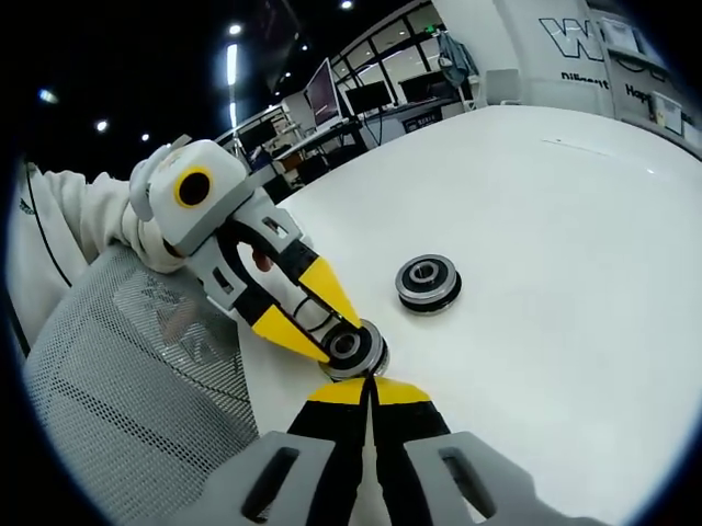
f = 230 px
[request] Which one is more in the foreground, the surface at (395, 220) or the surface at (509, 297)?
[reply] the surface at (509, 297)
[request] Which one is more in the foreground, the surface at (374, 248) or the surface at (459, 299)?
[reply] the surface at (459, 299)
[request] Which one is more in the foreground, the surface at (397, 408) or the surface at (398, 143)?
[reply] the surface at (397, 408)
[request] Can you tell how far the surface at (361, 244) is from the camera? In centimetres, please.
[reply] ~24.7 centimetres
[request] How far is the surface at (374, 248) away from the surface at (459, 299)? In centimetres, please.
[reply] ~11.0 centimetres
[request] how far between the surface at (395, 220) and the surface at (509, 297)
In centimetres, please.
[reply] ~15.9 centimetres
